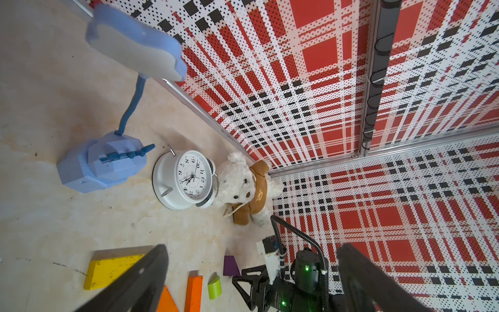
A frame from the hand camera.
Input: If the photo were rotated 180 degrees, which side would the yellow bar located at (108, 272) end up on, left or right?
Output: right
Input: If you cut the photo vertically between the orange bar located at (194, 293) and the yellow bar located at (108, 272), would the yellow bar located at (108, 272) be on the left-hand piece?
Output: yes
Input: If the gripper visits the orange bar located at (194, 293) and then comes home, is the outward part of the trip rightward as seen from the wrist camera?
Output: no
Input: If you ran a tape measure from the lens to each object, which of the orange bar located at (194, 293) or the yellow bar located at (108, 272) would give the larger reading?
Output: the orange bar
